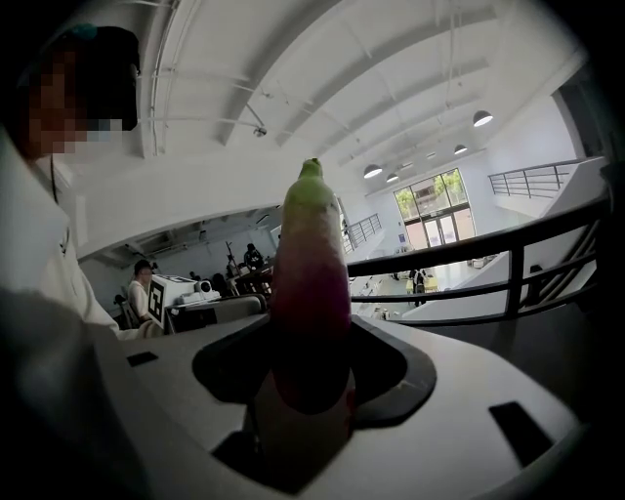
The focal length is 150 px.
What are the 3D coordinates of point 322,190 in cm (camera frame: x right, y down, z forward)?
(0.5, -3.0, 8.6)

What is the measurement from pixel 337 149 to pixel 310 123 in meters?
1.660

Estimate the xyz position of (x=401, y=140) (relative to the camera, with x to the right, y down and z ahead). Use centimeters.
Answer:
(359.1, -413.3, 475.9)

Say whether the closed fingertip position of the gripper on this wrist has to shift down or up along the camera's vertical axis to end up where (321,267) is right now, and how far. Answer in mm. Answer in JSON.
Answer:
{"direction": "up", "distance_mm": 39}

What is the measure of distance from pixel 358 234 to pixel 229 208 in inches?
219.25

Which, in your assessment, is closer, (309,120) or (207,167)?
(207,167)

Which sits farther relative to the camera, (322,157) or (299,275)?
(322,157)

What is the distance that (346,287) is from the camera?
8.1 centimetres

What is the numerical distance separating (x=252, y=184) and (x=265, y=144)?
4.149 feet

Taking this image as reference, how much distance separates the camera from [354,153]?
507.2 centimetres

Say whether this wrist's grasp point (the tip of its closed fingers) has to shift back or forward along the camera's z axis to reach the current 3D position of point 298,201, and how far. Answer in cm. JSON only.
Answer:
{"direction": "back", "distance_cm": 2.3}

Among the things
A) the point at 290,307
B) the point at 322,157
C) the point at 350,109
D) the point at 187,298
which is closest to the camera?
the point at 290,307

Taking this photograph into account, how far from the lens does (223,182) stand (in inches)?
101.76

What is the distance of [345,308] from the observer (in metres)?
0.078

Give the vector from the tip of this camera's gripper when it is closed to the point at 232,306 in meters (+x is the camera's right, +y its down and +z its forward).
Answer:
(-0.087, 0.022, 0.043)

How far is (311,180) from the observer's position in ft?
0.283

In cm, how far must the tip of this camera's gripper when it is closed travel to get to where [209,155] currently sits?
360.1

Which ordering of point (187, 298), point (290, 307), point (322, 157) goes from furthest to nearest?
point (322, 157), point (187, 298), point (290, 307)

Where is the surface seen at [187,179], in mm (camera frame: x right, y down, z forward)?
(-2299, -1130, 2058)

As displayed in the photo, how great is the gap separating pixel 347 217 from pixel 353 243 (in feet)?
3.929

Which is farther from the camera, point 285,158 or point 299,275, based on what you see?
point 285,158

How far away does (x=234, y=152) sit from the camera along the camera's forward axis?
110.62 inches

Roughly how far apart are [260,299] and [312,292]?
4.72 inches

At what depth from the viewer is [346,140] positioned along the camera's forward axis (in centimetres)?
429.1

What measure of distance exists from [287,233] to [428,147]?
8.244 m

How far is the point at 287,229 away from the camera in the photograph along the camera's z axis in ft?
0.274

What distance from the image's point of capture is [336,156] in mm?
5075
